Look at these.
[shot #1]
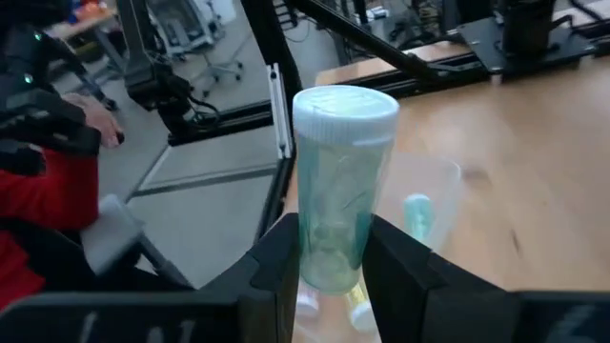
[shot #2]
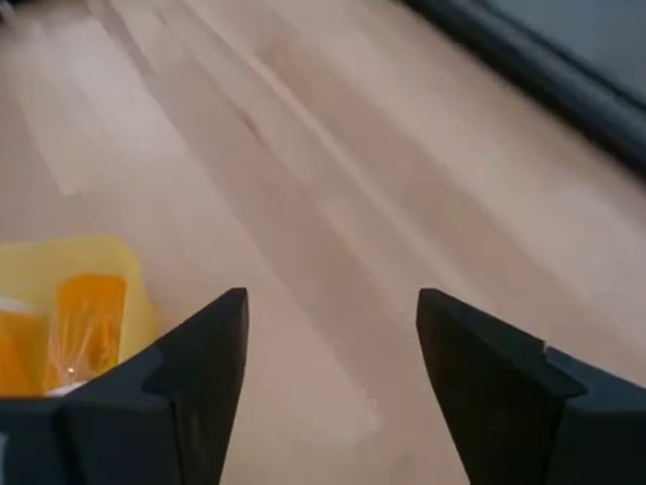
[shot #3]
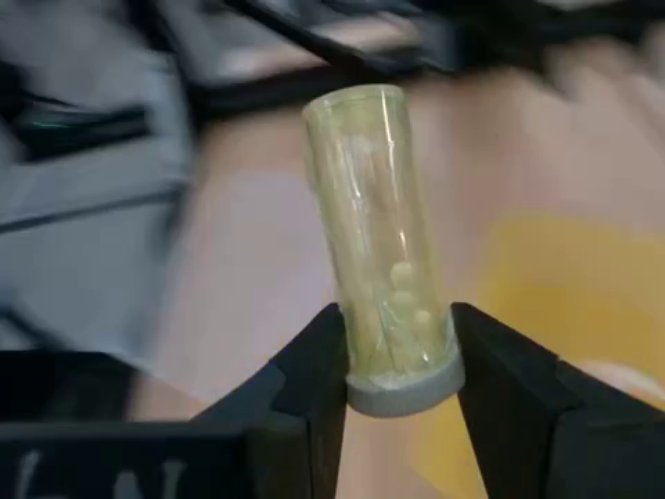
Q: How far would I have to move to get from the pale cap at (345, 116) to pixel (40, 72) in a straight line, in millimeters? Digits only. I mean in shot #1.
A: 435
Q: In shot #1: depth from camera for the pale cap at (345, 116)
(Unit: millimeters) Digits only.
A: 72
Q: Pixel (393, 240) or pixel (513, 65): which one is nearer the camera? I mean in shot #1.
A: pixel (393, 240)
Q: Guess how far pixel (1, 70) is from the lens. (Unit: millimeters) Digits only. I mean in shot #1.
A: 323
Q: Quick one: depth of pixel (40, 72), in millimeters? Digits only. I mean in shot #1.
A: 353
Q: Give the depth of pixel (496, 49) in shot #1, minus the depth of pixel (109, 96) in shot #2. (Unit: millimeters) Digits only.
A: 132
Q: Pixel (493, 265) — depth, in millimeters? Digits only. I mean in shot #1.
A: 256
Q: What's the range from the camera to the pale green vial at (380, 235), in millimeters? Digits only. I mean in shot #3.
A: 102
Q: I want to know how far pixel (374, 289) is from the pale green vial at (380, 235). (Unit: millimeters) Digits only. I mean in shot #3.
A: 13
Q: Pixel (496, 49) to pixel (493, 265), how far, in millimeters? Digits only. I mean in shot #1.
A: 368
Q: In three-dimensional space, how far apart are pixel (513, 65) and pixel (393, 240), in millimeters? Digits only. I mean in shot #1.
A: 471
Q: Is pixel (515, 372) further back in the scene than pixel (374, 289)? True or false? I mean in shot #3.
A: false
